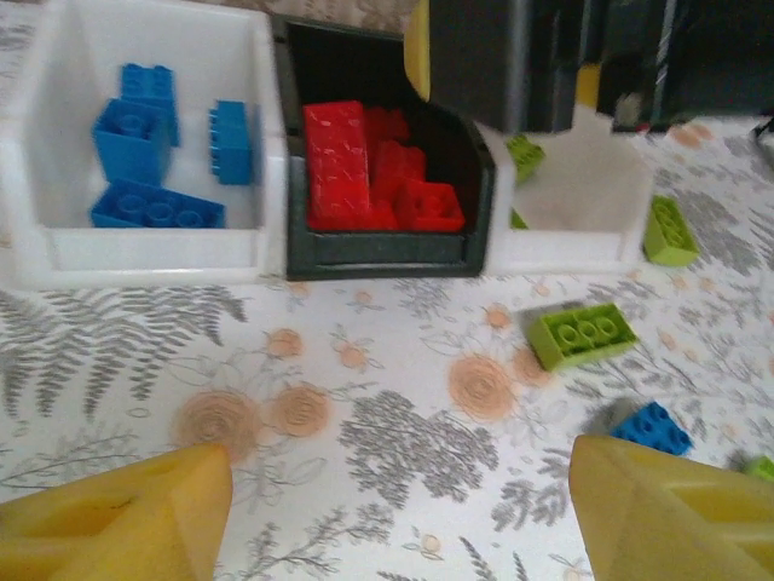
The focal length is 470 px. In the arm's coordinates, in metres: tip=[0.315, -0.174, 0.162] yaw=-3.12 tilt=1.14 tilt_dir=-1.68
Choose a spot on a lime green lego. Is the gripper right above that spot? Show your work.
Lime green lego: at (524, 155)
Going straight down, the gripper lands at: (312, 571)
Offset right in the image ~ 0.139 m
Offset up in the image ~ 0.293 m
Image right, in the arm's axes = (cos(yaw), sin(yaw)) = (cos(-3.12), sin(-3.12)) = (-1.000, -0.022)
Image up, in the arm's axes = (-sin(yaw), cos(yaw)) = (0.022, -1.000)
Move = offset right * image right + offset up * image up = 0.139 * (-1.000, -0.022) + 0.293 * (0.022, -1.000) = (-0.133, -0.296) m
Target = tip + move = (0.315, -0.174) + (-0.133, -0.296) = (0.182, -0.470) m
Distance to move = sqrt((-0.133)**2 + (-0.296)**2) = 0.325 m
Lined up (within 0.02 m)? 0.325 >= 0.02, so no
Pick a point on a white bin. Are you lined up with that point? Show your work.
White bin: at (151, 248)
Going straight down, the gripper lands at: (312, 571)
Offset right in the image ~ -0.095 m
Offset up in the image ~ 0.128 m
Image right, in the arm's axes = (cos(yaw), sin(yaw)) = (cos(-3.12), sin(-3.12)) = (-1.000, -0.022)
Image up, in the arm's axes = (-sin(yaw), cos(yaw)) = (0.022, -1.000)
Move = offset right * image right + offset up * image up = -0.095 * (-1.000, -0.022) + 0.128 * (0.022, -1.000) = (0.098, -0.126) m
Target = tip + move = (0.315, -0.174) + (0.098, -0.126) = (0.413, -0.300) m
Distance to move = sqrt(0.098**2 + (-0.126)**2) = 0.160 m
Lined up (within 0.02 m)? 0.160 >= 0.02, so no
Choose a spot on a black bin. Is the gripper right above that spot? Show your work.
Black bin: at (387, 257)
Going straight down, the gripper lands at: (312, 571)
Offset right in the image ~ 0.024 m
Offset up in the image ~ 0.153 m
Image right, in the arm's axes = (cos(yaw), sin(yaw)) = (cos(-3.12), sin(-3.12)) = (-1.000, -0.022)
Image up, in the arm's axes = (-sin(yaw), cos(yaw)) = (0.022, -1.000)
Move = offset right * image right + offset up * image up = 0.024 * (-1.000, -0.022) + 0.153 * (0.022, -1.000) = (-0.021, -0.154) m
Target = tip + move = (0.315, -0.174) + (-0.021, -0.154) = (0.294, -0.328) m
Distance to move = sqrt((-0.021)**2 + (-0.154)**2) = 0.155 m
Lined up (within 0.02 m)? 0.155 >= 0.02, so no
